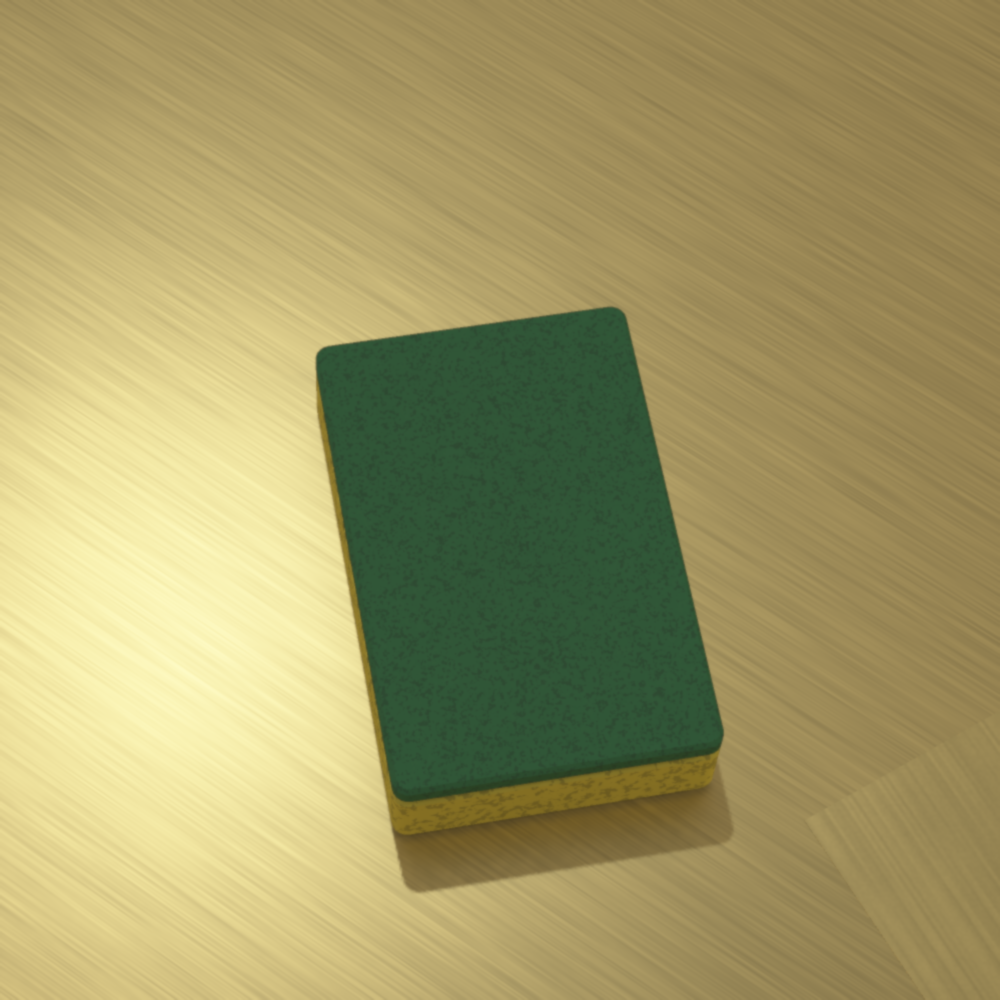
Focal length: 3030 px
Range to the sponge at pixel (514,571)?
67.9 cm
Find the distance between point (435,788) and point (474,700).
2.2 cm
how much behind point (424,827) is point (204,37)
10.1 cm
Estimate depth: point (435,788).
65.5 cm
Give the depth of point (448,555) relative to the camera.
68.0 cm
